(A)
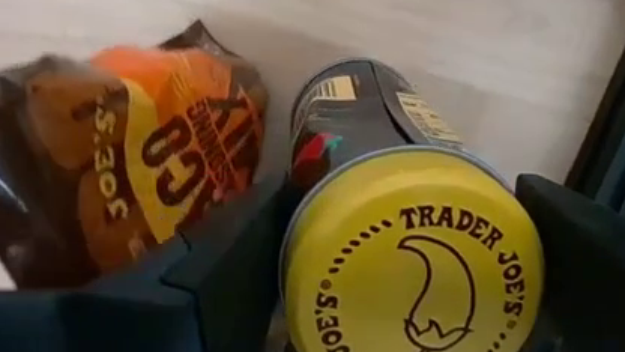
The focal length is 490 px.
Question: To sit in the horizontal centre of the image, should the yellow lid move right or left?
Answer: left

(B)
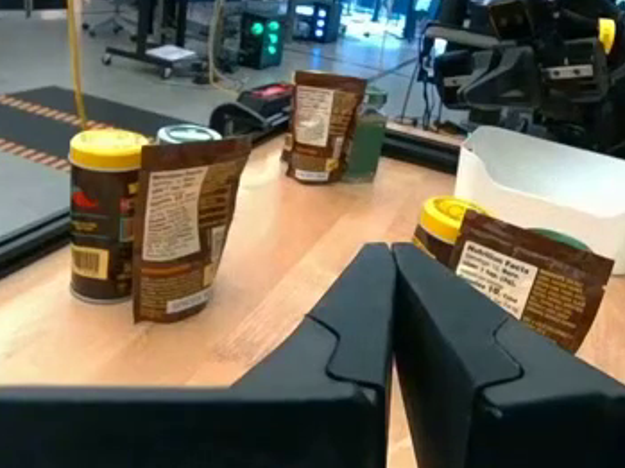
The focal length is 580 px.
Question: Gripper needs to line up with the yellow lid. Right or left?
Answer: left

